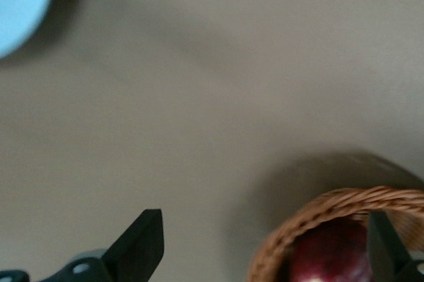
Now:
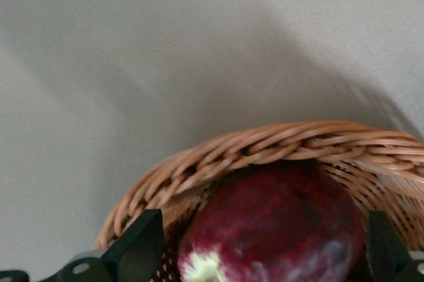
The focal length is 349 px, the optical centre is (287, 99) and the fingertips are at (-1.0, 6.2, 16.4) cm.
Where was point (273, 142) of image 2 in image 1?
[316, 214]
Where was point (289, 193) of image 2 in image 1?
[337, 237]
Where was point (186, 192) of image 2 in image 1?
[281, 253]
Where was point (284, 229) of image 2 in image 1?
[343, 255]
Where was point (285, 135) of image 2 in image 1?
[320, 209]
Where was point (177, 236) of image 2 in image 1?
[281, 275]
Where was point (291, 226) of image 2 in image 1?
[346, 253]
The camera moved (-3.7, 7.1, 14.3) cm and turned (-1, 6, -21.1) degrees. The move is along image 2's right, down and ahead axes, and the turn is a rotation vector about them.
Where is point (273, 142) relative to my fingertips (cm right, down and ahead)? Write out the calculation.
Match in image 1: (316, 214)
Lens distortion: small
Corrected for the turn = (316, 214) rotated by (1, -6, 21.1) degrees = (238, 204)
Shift in y = 204 - 142 = 62 px
Pixels from centre = 204 - 99 = 105 px
Depth = (focal length · move down - pixels from centre · move ahead) / shift = (349 · 7.1 - 105 · 14.3) / 62 = (2477.9 - 1501.5) / 62 = 976.4 / 62 = 15.7 cm
Right of the camera = (x - centre x) · depth / focal length = (273 - 287) · 15.7 / 349 = -0.6 cm
Down from the camera = (y - centre y) · depth / focal length = (142 - 99) · 15.7 / 349 = 1.9 cm
From the fingertips = (right, down, depth) - fingertips = (-0.6, 1.9, 15.7) - (-1.0, 6.2, 16.4) = (0.4, -4.3, -0.7) cm
Is that point where the fingertips would close? no
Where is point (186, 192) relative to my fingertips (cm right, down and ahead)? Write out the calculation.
Match in image 1: (281, 253)
Lens distortion: small
Corrected for the turn = (281, 253) rotated by (1, -6, 21.1) degrees = (191, 229)
Shift in y = 229 - 192 = 37 px
Pixels from centre = 229 - 99 = 130 px
Depth = (focal length · move down - pixels from centre · move ahead) / shift = (349 · 7.1 - 130 · 14.3) / 37 = (2477.9 - 1859) / 37 = 618.9 / 37 = 16.7 cm
Right of the camera = (x - centre x) · depth / focal length = (186 - 287) · 16.7 / 349 = -4.8 cm
Down from the camera = (y - centre y) · depth / focal length = (192 - 99) · 16.7 / 349 = 4.5 cm
From the fingertips = (right, down, depth) - fingertips = (-4.8, 4.5, 16.7) - (-1.0, 6.2, 16.4) = (-3.8, -1.7, 0.3) cm
Is that point where the fingertips would close? maybe
